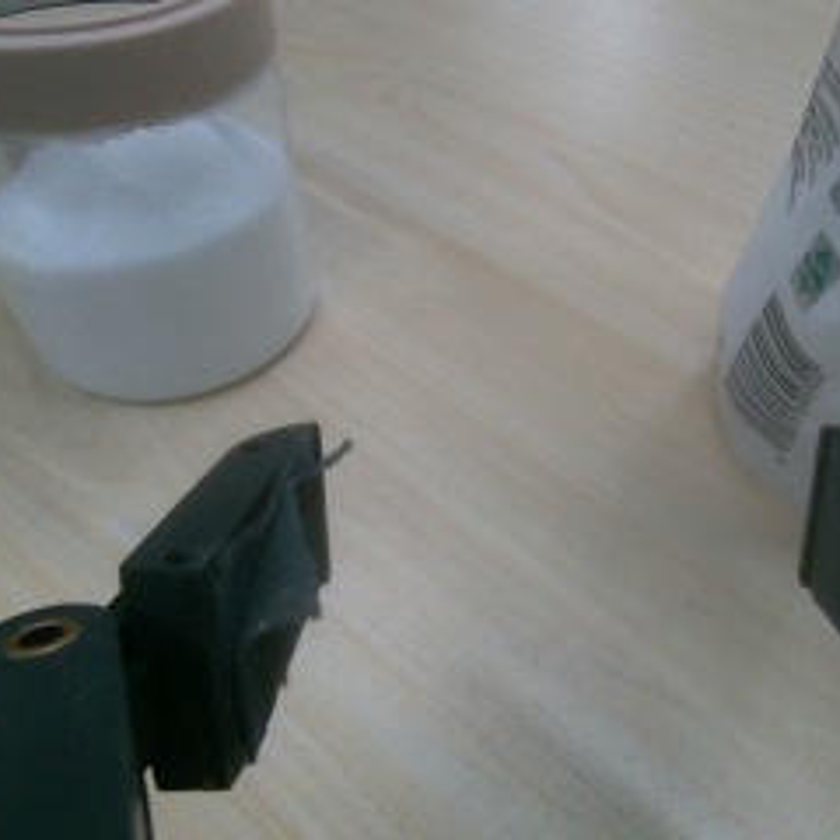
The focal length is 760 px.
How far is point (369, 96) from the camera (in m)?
0.33
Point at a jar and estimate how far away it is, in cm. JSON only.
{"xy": [96, 113], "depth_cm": 14.1}
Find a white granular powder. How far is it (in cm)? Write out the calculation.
Location: (138, 229)
Edge pixels: (4, 292), (300, 236)
Apparent span = sqrt((300 - 4)^2 + (292 - 236)^2) = 301 px
Actual span ≈ 7.1 cm
Distance = focal length * actual span / apparent span = 760 * 7.1 / 301 = 17.9 cm
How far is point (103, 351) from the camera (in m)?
0.19
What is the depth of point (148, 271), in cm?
17.2
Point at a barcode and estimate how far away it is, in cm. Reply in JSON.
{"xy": [778, 376], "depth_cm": 16.7}
